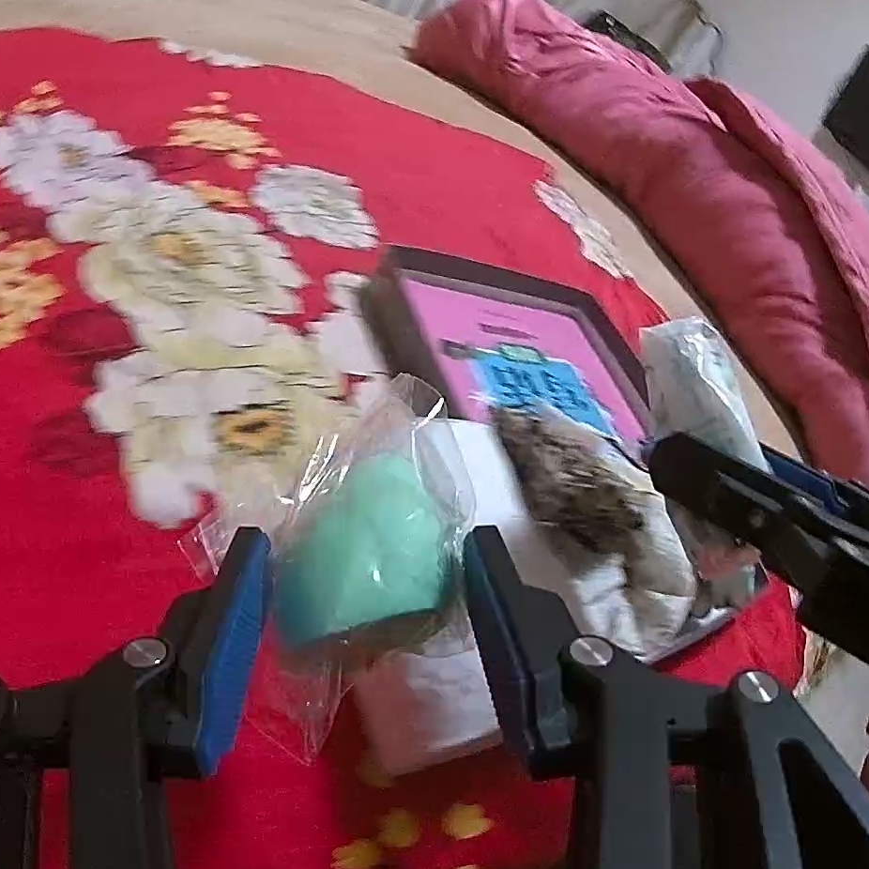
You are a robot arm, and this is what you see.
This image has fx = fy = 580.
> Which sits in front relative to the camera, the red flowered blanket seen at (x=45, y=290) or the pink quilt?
Looks like the red flowered blanket.
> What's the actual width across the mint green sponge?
About 3.5 centimetres, judging by the image.
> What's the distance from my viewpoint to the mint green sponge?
Close to 10.4 centimetres.
